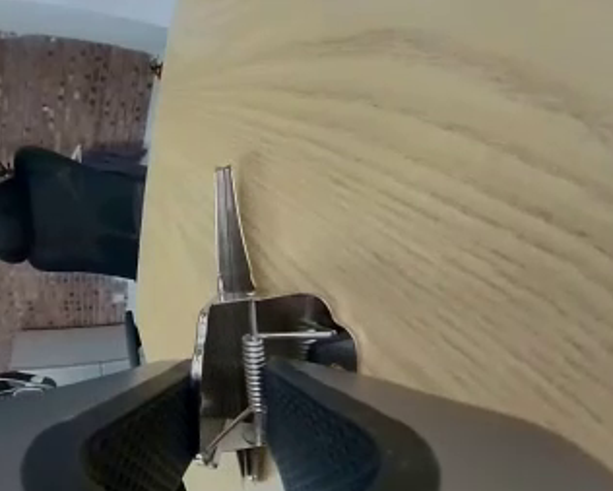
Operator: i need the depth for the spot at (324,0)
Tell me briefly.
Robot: 0.10 m.
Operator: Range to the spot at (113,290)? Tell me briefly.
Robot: I'd say 2.46 m.
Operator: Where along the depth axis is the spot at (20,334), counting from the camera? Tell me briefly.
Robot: That's 1.92 m.
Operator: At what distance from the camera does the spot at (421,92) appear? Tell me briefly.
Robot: Estimated at 0.08 m.
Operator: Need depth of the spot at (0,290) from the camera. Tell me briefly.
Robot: It's about 1.71 m away.
